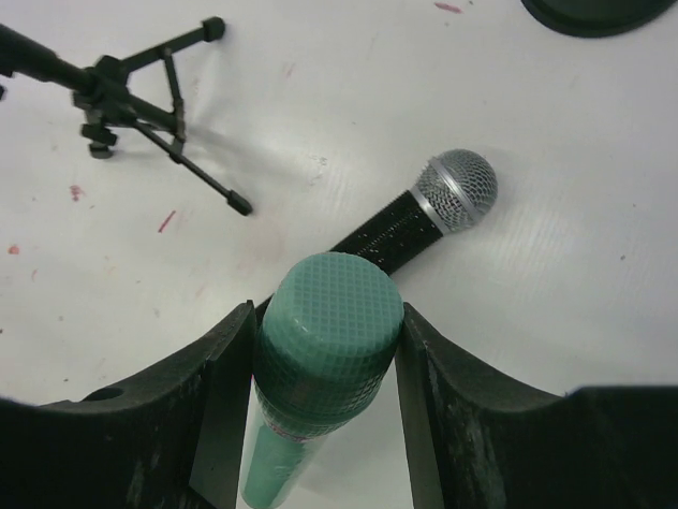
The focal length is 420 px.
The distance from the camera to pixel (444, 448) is 7.0 centimetres.
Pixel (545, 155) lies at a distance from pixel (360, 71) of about 14.5 centimetres.
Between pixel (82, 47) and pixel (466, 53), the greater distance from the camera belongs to pixel (82, 47).
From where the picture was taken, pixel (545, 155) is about 27.9 centimetres away.
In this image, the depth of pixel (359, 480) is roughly 31.3 centimetres.
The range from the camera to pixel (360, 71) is 31.4 centimetres.
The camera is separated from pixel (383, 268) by 27.5 centimetres.
